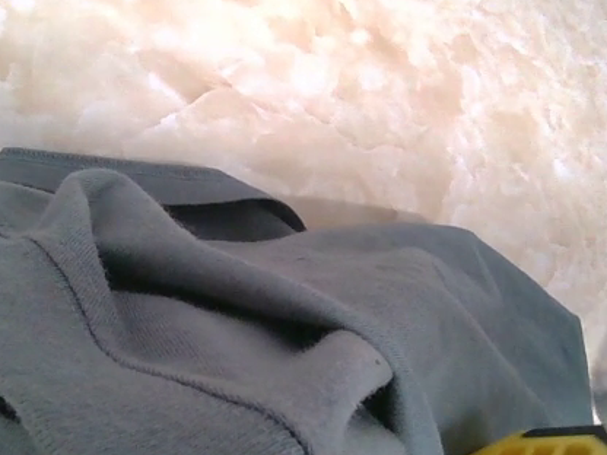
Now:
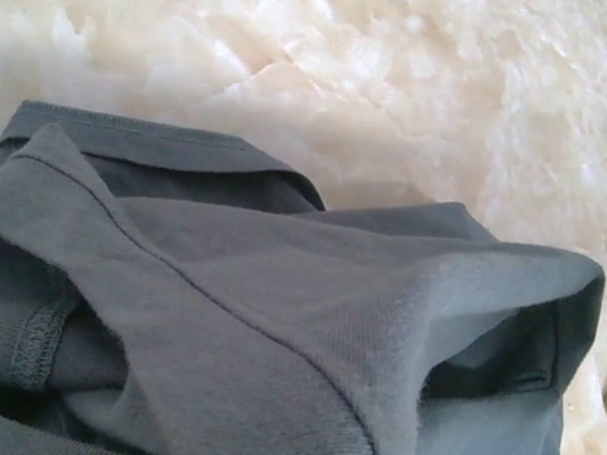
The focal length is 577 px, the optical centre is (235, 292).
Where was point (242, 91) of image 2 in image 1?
[180, 120]
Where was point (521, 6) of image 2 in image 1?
[474, 9]
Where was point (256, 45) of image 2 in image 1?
[191, 75]
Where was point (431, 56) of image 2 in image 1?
[380, 67]
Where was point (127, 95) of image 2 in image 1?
[57, 136]
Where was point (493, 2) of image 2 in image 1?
[444, 7]
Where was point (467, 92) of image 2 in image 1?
[422, 99]
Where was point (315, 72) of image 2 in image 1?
[257, 94]
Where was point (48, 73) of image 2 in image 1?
out of view
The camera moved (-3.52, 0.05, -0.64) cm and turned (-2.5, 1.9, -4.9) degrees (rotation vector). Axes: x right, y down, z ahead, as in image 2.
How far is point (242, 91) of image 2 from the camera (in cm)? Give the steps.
Same point in image 1: (180, 120)
Lens distortion: small
Corrected for the turn = (180, 120) rotated by (2.5, -1.9, 4.9) degrees = (176, 87)
Shift in x = 176 - 242 = -66 px
Pixels from centre = 176 - 235 = -59 px
Depth = (focal length * move right - pixels from centre * move ahead) / shift = (577 * (-3.52) - (-59) * (-0.64)) / (-66) = (-2031.04 - 37.76) / (-66) = -2068.8 / (-66) = 31.3 cm
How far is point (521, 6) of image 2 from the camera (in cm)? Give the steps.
Same point in image 1: (474, 9)
Lens distortion: small
Corrected for the turn = (474, 9) rotated by (2.5, -1.9, 4.9) degrees = (481, 2)
Shift in x = 481 - 521 = -40 px
Pixels from centre = 481 - 235 = 246 px
Depth = (focal length * move right - pixels from centre * move ahead) / shift = (577 * (-3.52) - 246 * (-0.64)) / (-40) = (-2031.04 - (-157.44)) / (-40) = -1873.6 / (-40) = 46.8 cm
